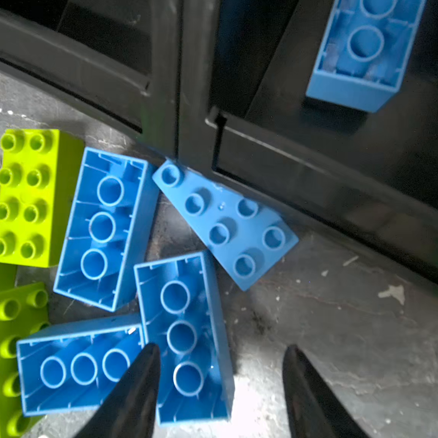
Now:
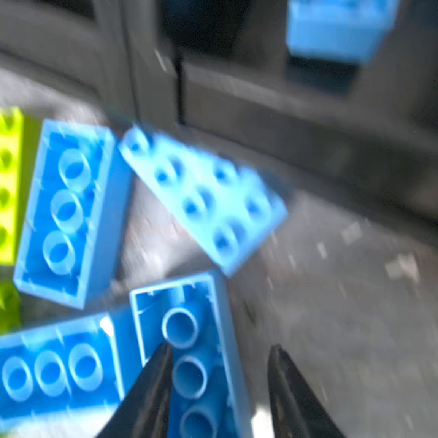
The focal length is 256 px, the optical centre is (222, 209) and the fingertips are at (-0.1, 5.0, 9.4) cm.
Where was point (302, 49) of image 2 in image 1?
[319, 98]
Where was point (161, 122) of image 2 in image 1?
[198, 167]
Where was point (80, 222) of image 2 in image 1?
[114, 238]
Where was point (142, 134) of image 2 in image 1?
[176, 168]
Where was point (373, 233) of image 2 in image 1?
[370, 266]
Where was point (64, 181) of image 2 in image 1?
[101, 201]
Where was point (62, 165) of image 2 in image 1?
[100, 188]
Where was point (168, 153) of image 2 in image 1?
[198, 186]
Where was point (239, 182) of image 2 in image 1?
[260, 215]
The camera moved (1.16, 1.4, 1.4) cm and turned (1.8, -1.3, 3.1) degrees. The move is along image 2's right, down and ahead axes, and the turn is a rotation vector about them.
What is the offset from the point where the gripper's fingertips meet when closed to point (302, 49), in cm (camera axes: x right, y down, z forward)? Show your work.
Match in image 1: (319, 98)
Lens distortion: small
Without the rotation = (319, 98) rotated by (-1.8, 1.3, -3.1) degrees = (318, 101)
Parallax in y = 101 - 49 = 52 px
Pixels from centre = 101 - 209 = -108 px
Depth = (focal length · move down - pixels from centre · move ahead) / parallax = (256 · 1.4 - (-108) · 1.4) / 52 = (358.4 - (-151.2)) / 52 = 509.6 / 52 = 9.8 cm
Right of the camera ≈ 3.1 cm
Down from the camera ≈ -5.8 cm
From the fingertips = (right, down, depth) - fingertips = (3.1, -5.8, 9.8) - (-0.1, 5.0, 9.4) = (3.2, -10.8, 0.4) cm
Is that point where the fingertips would close? no
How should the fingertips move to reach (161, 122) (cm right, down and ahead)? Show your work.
Match in image 1: (198, 167)
Lens distortion: small
Without the rotation = (198, 167) rotated by (-1.8, 1.3, -3.1) degrees = (202, 176)
Parallax in y = 176 - 122 = 54 px
Pixels from centre = 176 - 209 = -33 px
Depth = (focal length · move down - pixels from centre · move ahead) / parallax = (256 · 1.4 - (-33) · 1.4) / 54 = (358.4 - (-46.2)) / 54 = 404.6 / 54 = 7.5 cm
Right of the camera = (x - centre x) · depth / focal length = (161 - 222) · 7.5 / 256 = -1.8 cm
Down from the camera = (y - centre y) · depth / focal length = (122 - 209) · 7.5 / 256 = -2.5 cm
From the fingertips = (right, down, depth) - fingertips = (-1.8, -2.5, 7.5) - (-0.1, 5.0, 9.4) = (-1.7, -7.5, -1.9) cm
Is that point where the fingertips would close? no
